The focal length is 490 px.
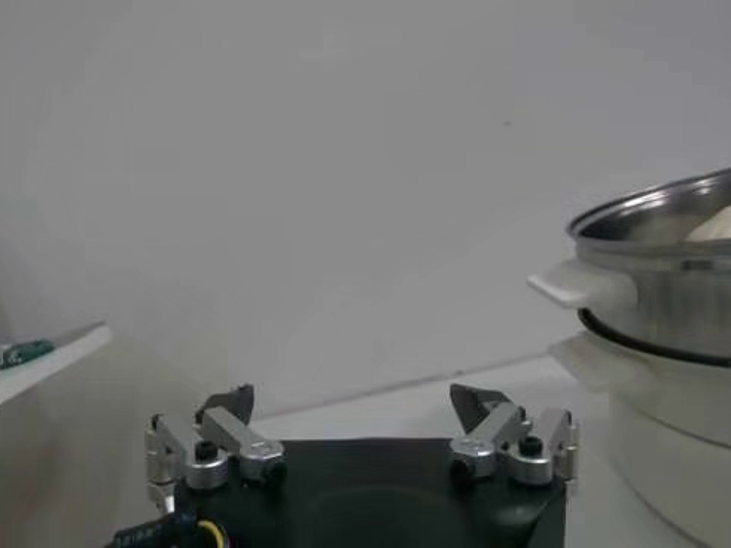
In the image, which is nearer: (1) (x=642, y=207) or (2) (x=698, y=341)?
(2) (x=698, y=341)

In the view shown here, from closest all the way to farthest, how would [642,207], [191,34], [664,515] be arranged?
[664,515]
[642,207]
[191,34]

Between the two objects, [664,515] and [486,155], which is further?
[486,155]

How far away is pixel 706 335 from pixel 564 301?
0.252 feet

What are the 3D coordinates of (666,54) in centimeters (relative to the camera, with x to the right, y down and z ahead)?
(37.1, -27.2, 63.4)

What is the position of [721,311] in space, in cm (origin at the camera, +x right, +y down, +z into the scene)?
(19.4, 2.1, 28.0)

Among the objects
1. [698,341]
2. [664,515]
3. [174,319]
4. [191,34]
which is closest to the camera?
[698,341]

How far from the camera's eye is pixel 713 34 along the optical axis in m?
0.629

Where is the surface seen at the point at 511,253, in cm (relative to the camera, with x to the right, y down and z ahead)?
(19.8, -2.7, 68.8)

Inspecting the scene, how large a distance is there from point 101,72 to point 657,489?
776 millimetres

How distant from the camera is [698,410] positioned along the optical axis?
31.3 centimetres

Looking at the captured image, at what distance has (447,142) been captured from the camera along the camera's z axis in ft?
2.166

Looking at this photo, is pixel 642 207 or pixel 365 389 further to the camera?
pixel 365 389

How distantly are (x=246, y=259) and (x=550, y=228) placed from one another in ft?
1.387

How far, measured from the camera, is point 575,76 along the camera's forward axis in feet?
2.104

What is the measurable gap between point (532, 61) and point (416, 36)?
151 mm

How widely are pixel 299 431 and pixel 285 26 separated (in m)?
0.539

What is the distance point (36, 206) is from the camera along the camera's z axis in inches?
27.15

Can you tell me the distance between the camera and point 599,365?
1.162ft

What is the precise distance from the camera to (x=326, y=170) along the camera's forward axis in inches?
26.40

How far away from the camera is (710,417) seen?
12.15 inches

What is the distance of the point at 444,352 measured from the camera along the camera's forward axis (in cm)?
71.8

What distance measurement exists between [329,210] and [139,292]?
314mm
